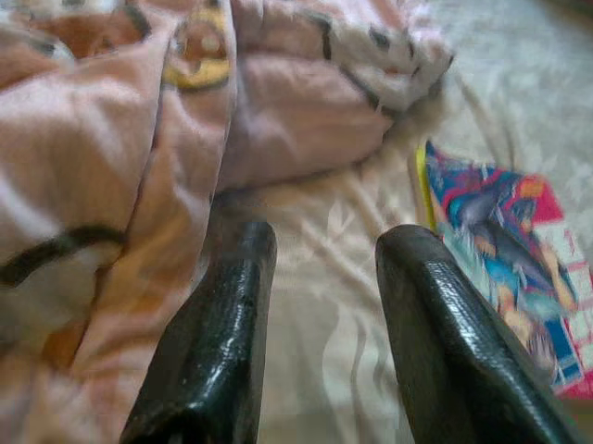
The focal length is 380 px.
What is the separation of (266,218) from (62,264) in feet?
0.439

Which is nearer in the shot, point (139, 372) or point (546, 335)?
point (139, 372)

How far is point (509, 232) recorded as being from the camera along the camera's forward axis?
29.8 cm

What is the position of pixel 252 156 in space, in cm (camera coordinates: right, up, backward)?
(-3.2, 4.4, -24.6)

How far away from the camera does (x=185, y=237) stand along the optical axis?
0.590 feet

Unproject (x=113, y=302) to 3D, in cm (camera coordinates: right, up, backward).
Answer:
(-8.3, -3.6, -16.5)

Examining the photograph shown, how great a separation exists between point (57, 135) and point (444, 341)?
0.154 metres

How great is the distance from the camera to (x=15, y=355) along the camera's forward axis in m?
0.143

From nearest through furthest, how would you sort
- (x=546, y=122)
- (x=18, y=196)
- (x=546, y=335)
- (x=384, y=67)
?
(x=18, y=196) → (x=546, y=335) → (x=384, y=67) → (x=546, y=122)

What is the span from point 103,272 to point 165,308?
0.033 metres

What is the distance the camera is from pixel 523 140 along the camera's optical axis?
15.88 inches

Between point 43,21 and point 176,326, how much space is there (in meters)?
0.288

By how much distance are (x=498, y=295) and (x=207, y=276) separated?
242 millimetres

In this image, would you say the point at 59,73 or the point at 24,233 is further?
the point at 59,73

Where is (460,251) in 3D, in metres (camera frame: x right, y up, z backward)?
(0.114, -0.020, -0.268)

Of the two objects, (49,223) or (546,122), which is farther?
(546,122)

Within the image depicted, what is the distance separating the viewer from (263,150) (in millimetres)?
249

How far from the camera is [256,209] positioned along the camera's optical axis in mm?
262

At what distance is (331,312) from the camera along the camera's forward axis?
0.230 m

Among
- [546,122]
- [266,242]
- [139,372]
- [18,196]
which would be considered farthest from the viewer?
[546,122]

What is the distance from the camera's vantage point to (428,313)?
65 millimetres

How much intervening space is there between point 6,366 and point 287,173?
19.1 centimetres

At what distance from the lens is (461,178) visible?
322mm
